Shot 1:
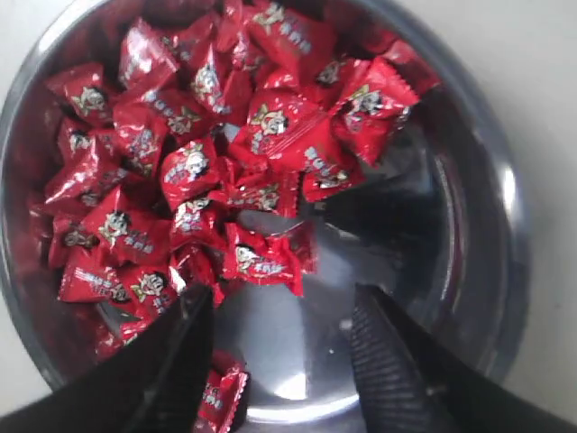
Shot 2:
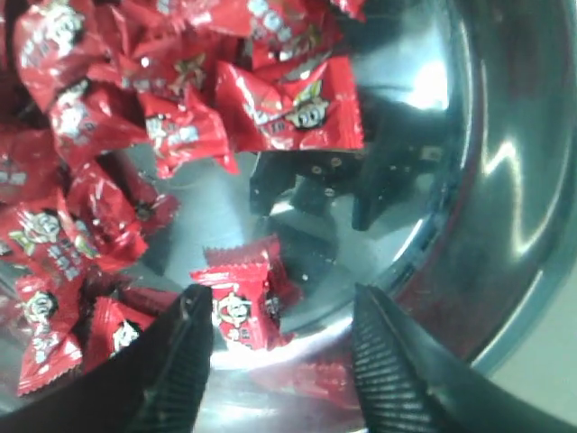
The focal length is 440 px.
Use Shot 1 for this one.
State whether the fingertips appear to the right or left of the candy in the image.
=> right
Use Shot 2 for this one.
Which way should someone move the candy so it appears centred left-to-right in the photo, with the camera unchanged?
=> right
